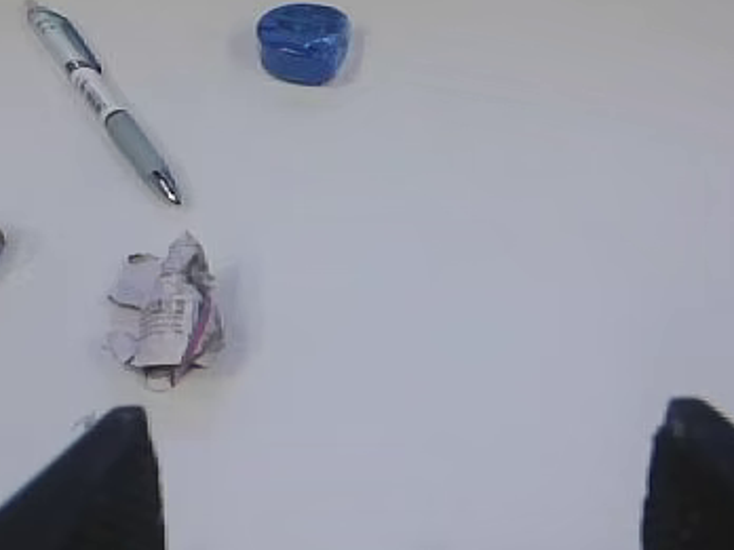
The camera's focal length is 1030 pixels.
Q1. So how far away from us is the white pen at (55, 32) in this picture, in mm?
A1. about 472 mm

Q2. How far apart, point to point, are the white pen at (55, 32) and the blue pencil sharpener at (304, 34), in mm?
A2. about 114 mm

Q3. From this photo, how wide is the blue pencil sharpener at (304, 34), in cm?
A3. about 3.9 cm

